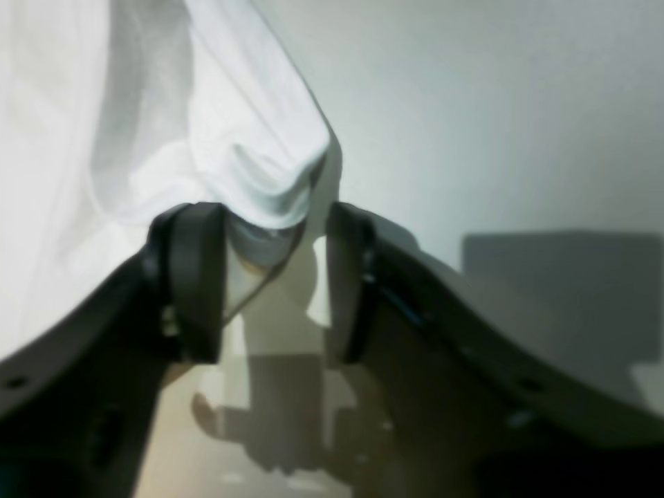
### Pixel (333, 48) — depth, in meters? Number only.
0.119

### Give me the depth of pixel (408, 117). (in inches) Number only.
4.5

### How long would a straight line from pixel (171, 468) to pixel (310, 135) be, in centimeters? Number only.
13.1

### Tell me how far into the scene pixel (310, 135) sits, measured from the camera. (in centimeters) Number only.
11.3

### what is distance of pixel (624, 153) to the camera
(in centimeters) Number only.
10.3

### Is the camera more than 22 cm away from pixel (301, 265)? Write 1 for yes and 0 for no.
0

